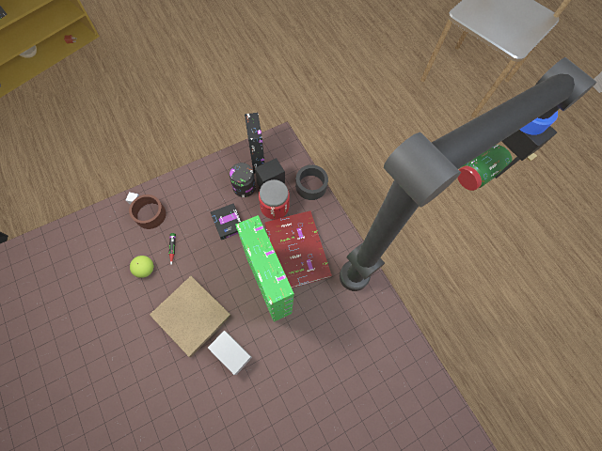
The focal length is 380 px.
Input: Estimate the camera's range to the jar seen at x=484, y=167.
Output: 0.940 m
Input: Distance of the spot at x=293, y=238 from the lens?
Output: 1.100 m
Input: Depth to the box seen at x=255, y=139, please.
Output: 1.029 m
